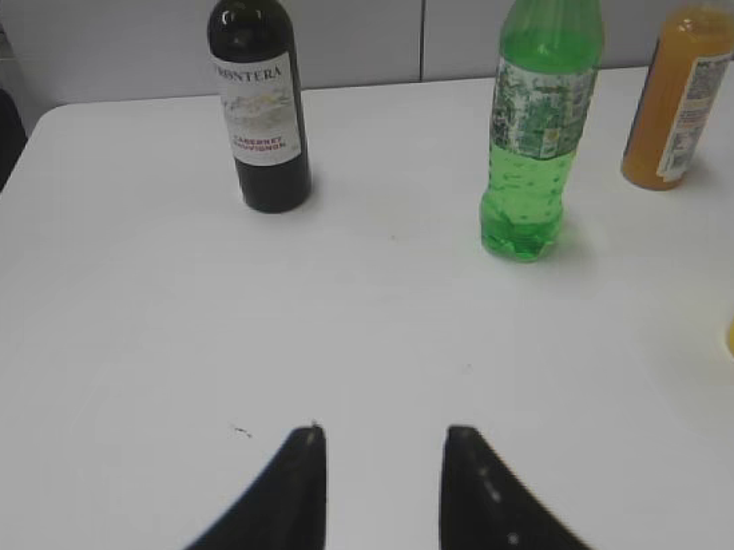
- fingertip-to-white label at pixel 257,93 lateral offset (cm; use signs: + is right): -8.6
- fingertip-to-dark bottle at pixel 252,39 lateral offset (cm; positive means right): -8.6
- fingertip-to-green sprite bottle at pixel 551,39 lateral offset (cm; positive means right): 10.0
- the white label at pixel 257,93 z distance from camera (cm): 47.7
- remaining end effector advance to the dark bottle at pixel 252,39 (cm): 38.7
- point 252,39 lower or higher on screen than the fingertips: higher
